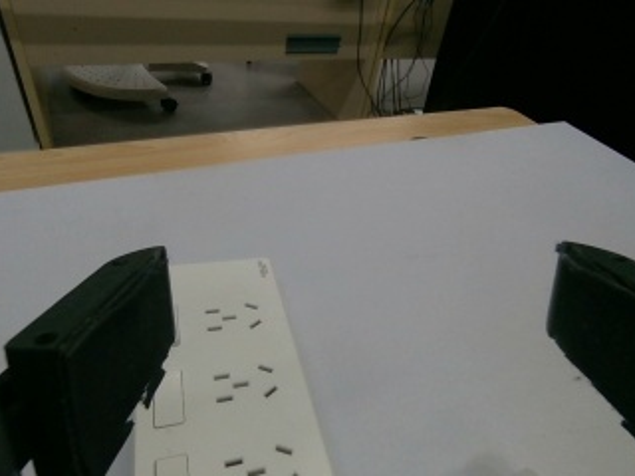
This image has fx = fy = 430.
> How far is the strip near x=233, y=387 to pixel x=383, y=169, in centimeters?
30.6
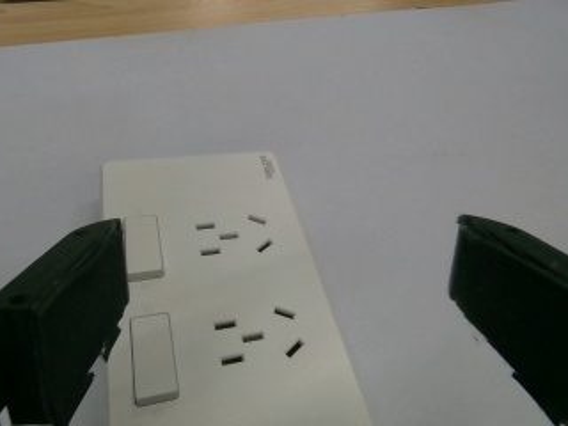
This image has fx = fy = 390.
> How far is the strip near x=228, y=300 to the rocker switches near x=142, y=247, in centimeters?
4.0
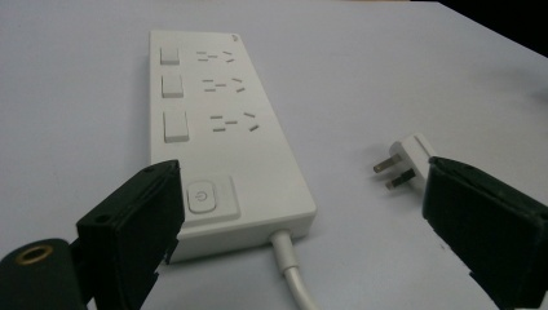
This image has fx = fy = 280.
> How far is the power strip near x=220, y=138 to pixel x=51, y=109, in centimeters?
13.1
